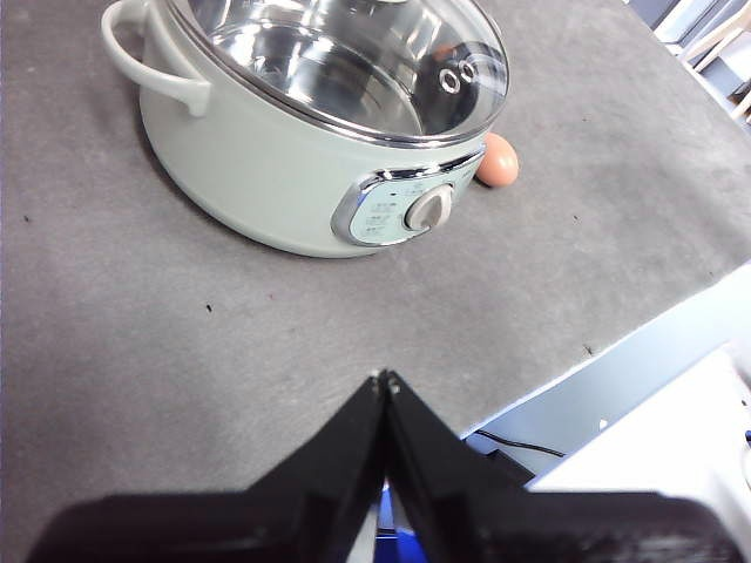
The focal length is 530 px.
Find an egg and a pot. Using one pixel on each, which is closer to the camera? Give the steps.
Egg: pixel (499, 160), depth: about 52.0 cm
Pot: pixel (271, 154), depth: about 30.2 cm
Compare the depths: 30.2 < 52.0
Closer to the camera: pot
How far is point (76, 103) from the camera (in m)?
0.395
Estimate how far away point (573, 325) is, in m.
0.480
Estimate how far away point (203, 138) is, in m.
0.315
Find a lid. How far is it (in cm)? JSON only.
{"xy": [353, 60], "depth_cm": 46.4}
